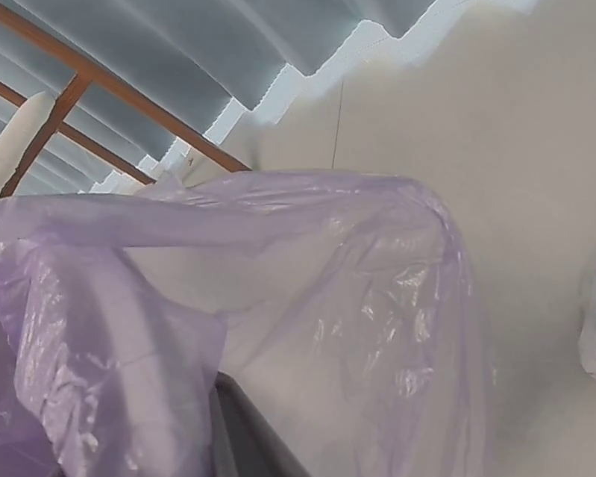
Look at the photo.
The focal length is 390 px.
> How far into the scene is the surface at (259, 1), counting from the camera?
Depth: 61 cm.
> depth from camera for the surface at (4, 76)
It's about 77 cm away.
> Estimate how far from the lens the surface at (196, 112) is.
It's 92 cm away.
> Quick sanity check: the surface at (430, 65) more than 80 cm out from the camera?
no
